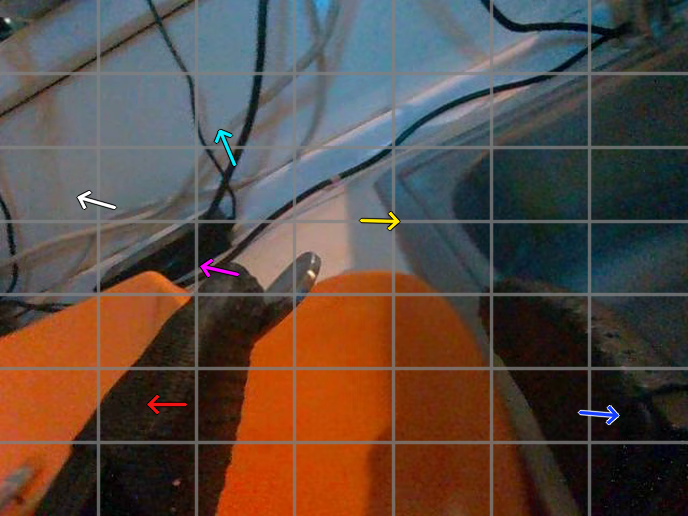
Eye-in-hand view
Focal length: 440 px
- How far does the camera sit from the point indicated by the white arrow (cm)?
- 41.9cm.
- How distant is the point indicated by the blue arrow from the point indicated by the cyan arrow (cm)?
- 39.2cm.
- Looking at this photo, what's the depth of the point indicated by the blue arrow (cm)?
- 6.3cm.
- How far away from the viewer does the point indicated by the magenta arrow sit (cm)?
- 39.2cm.
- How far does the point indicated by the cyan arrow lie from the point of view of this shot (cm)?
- 39.6cm.
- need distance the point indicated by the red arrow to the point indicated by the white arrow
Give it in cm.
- 43.3cm.
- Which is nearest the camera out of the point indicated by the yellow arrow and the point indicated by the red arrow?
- The point indicated by the red arrow.
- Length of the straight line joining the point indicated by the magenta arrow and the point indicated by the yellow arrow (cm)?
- 19.8cm.
